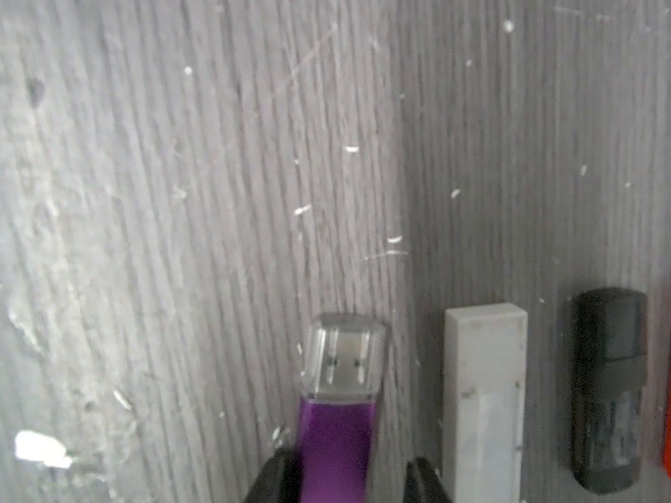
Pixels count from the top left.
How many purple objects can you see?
You can see one purple object.
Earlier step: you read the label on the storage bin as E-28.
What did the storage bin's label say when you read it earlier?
It said E-28.
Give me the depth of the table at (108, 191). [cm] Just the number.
8.1
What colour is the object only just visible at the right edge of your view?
The object at the right edge is red.
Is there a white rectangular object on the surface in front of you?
Yes, there is a white rectangular object on the surface.
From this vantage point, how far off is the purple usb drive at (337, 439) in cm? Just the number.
9.0
